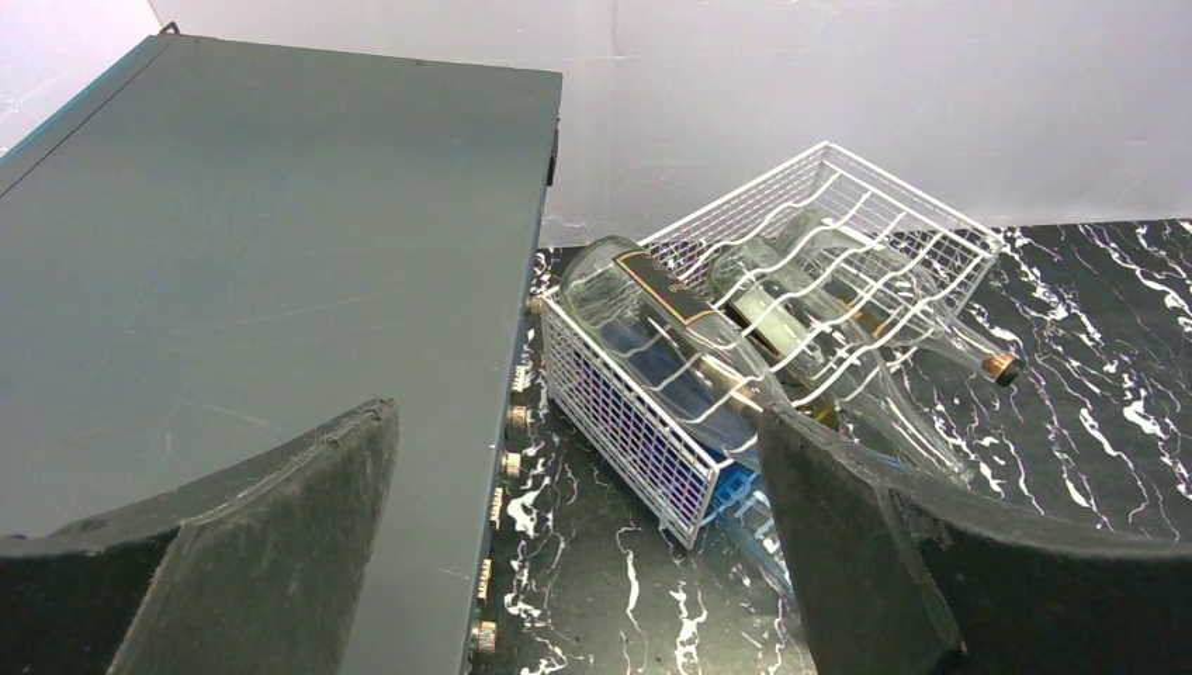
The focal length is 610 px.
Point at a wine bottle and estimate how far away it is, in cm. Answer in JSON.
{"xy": [668, 338], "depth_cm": 45.0}
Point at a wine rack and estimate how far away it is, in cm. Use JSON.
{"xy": [883, 214], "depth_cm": 61.2}
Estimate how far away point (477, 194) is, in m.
0.328
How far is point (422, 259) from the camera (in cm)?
29.4
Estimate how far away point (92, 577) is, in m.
0.057
